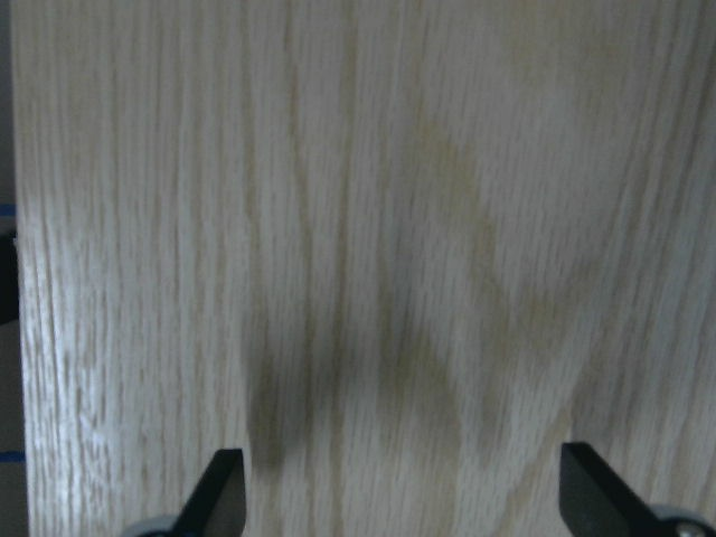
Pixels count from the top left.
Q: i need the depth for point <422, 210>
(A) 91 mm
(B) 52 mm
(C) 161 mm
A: C
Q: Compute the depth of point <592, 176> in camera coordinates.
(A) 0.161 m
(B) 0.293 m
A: A
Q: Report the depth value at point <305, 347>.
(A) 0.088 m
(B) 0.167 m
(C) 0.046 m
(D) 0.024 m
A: B
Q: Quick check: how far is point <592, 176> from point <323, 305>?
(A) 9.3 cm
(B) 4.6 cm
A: A
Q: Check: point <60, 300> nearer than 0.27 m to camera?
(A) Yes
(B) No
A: A
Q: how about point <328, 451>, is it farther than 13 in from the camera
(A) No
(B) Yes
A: A
